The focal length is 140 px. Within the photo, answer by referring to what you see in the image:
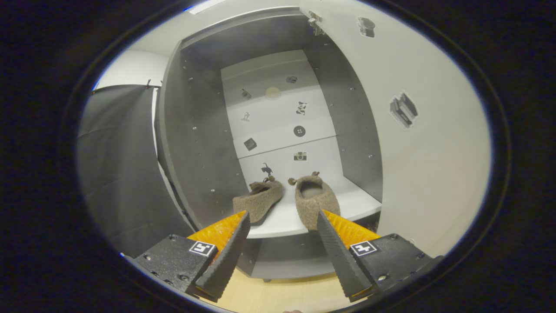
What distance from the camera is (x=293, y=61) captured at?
40.8 centimetres

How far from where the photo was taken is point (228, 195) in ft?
1.11

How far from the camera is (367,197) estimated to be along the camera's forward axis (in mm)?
279

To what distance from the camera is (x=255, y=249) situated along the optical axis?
35.8cm

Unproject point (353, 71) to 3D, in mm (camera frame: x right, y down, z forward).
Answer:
(126, -181, 176)

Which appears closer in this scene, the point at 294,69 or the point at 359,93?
the point at 359,93

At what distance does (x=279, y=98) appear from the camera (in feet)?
1.43

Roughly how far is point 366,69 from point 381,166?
185 millimetres

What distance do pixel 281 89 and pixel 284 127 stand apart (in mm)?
158

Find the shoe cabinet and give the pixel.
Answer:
(200,143)

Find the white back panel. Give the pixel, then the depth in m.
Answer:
(278, 117), 0.444 m

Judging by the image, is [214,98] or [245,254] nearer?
[245,254]

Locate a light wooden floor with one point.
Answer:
[282, 295]

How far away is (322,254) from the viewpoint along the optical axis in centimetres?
32.1

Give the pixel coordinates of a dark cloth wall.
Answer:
(117, 174)

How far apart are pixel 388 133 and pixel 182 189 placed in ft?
1.08

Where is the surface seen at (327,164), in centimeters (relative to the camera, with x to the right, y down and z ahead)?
(15.0, 1.0, 45.4)

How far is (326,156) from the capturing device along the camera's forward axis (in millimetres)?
450

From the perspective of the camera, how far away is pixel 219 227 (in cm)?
10.6

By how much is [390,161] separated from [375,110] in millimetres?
86

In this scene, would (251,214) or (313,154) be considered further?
(313,154)
